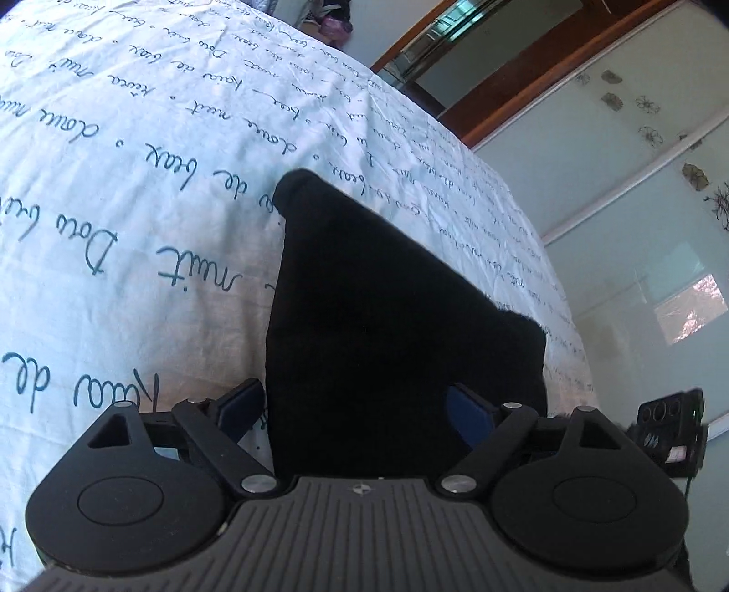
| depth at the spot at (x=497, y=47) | 109.7 in |
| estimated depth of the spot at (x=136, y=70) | 6.6 in |
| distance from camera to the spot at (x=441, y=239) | 13.1 in |
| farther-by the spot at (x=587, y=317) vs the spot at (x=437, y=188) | 16.9 in |
